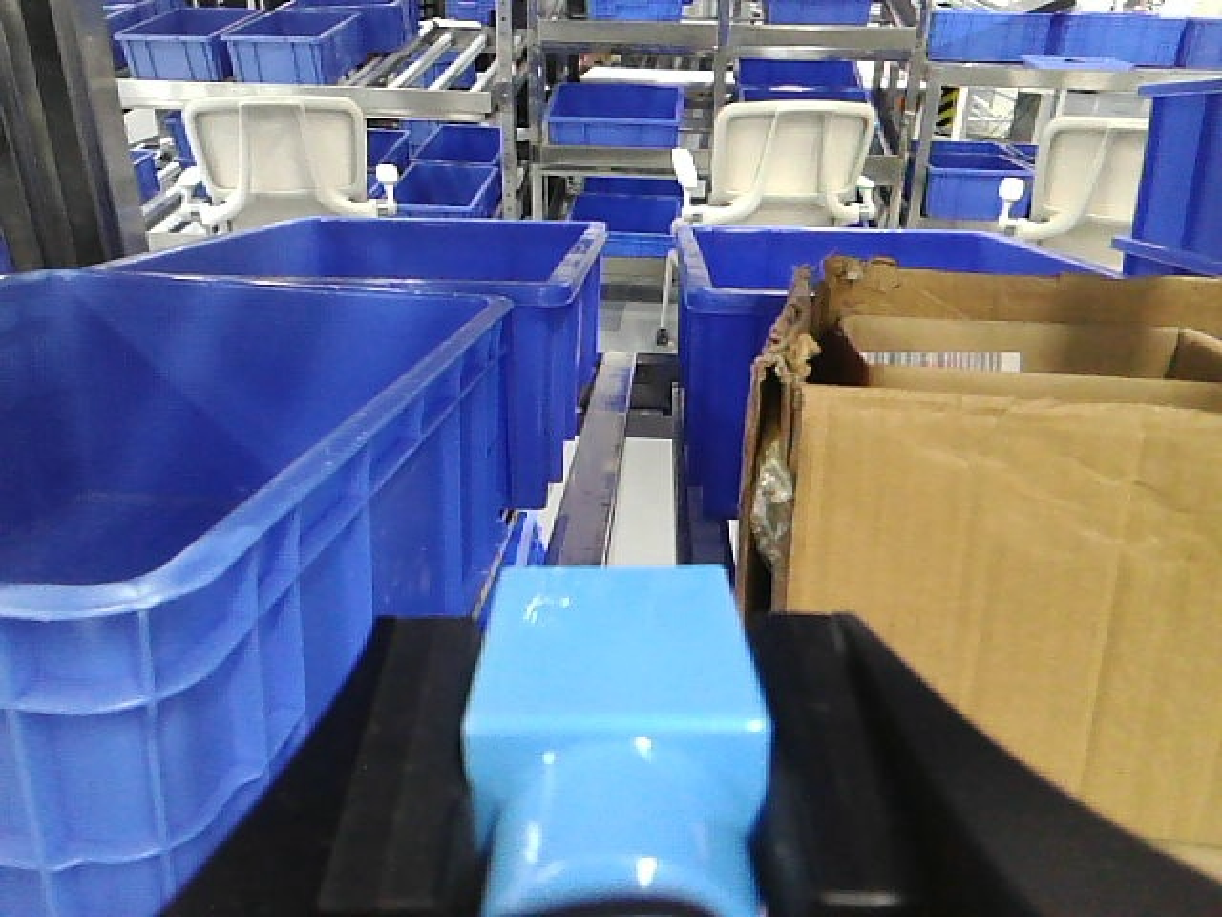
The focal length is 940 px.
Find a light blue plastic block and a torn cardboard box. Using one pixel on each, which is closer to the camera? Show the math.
Light blue plastic block: pixel (617, 730), depth ≈ 8.6 cm
Torn cardboard box: pixel (1016, 524), depth ≈ 32.0 cm
Comparison: 8.6 < 32.0
Closer to the camera: light blue plastic block
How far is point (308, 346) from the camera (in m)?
0.616
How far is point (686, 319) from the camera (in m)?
0.671
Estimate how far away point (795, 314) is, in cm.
41.0
